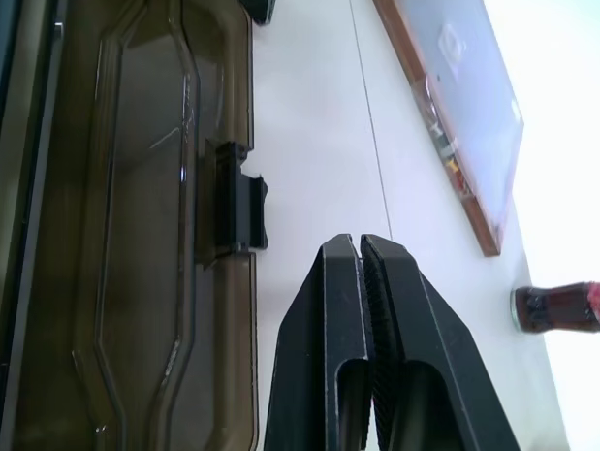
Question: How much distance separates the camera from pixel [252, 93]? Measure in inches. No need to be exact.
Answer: 7 inches

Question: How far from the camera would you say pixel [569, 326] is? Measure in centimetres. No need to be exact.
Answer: 44 centimetres

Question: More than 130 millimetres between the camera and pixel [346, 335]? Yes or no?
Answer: no

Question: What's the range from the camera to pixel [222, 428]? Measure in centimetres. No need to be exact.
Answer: 14 centimetres

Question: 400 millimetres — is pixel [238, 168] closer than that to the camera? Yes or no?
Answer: yes

